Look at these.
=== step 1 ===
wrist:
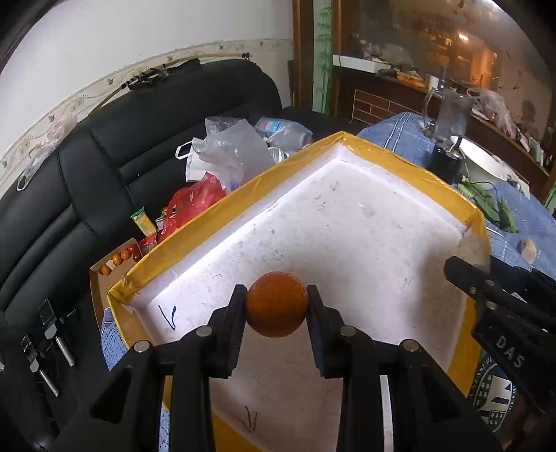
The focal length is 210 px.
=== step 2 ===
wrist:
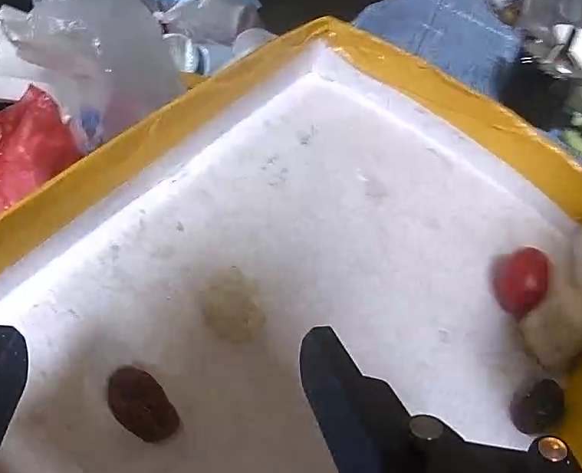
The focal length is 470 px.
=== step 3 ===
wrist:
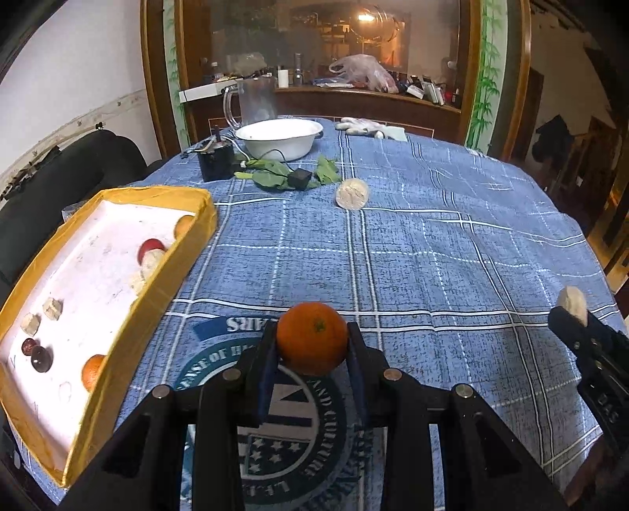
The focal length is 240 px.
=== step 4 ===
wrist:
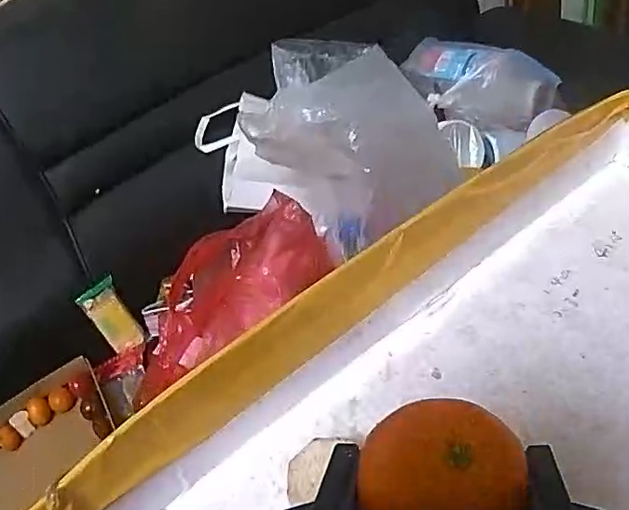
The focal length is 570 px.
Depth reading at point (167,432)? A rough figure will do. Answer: Seen from the camera, point (167,432) lies at a depth of 6 inches.
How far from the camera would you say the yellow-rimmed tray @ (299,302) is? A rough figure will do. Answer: The yellow-rimmed tray @ (299,302) sits 7 inches from the camera.
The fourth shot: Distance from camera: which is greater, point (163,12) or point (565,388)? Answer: For point (163,12) versus point (565,388), the deeper object is point (163,12).
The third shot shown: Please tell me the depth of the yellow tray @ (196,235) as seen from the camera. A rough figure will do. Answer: Judging by eye, the yellow tray @ (196,235) is 8 inches from the camera.
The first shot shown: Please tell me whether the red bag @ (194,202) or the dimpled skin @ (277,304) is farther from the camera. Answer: Between the red bag @ (194,202) and the dimpled skin @ (277,304), the object deeper in the scene is the red bag.
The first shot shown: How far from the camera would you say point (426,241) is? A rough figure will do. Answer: Relative to the camera, point (426,241) sits at a depth of 8 inches.
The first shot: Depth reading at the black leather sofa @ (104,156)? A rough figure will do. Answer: Looking through the camera, the black leather sofa @ (104,156) is about 20 inches away.
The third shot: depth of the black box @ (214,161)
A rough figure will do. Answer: Seen from the camera, the black box @ (214,161) lies at a depth of 12 inches.
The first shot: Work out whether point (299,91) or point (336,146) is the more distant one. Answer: Of point (299,91) and point (336,146), the more remote from the camera is point (299,91).
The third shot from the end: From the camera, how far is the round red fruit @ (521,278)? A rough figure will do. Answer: The round red fruit @ (521,278) appears at a camera distance of 8 inches.
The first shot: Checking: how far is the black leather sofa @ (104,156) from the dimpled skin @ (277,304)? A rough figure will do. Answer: The distance from the black leather sofa @ (104,156) to the dimpled skin @ (277,304) is 30 inches.
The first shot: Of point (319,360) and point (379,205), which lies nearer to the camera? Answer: Point (319,360) and point (379,205) differ in depth, and the closer of them is point (319,360).
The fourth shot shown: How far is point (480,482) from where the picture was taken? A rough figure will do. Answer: The estimated depth of point (480,482) from the camera is 4 inches.
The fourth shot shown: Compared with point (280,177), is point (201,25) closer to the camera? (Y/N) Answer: N.
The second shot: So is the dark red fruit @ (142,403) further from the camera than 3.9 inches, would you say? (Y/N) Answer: Y.
